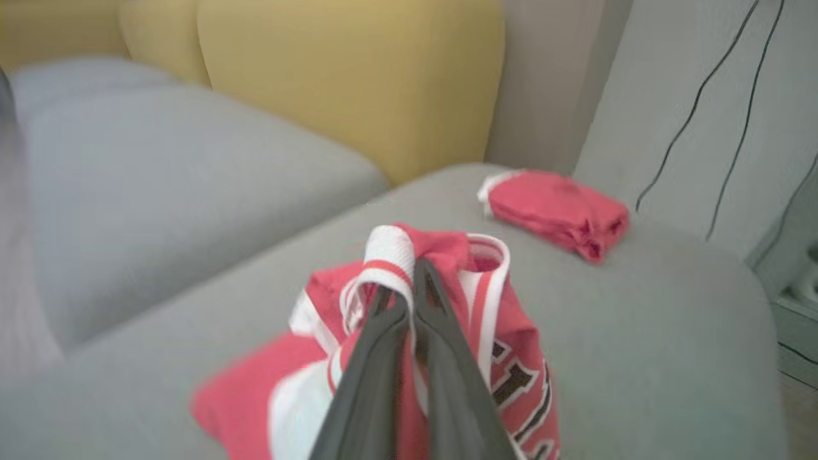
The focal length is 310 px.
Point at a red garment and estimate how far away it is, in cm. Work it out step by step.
Location: (535, 199)
Edges: (490, 176), (619, 239)
Apparent size = √((619 − 490)² + (239 − 176)²) = 144 px
Real size ≈ 18.2 cm
Depth = focal length × real size ÷ apparent size = 310 × 18.2 ÷ 144 = 39.2 cm
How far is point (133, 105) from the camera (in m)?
0.842
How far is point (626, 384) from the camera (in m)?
0.245
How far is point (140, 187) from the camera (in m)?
0.487
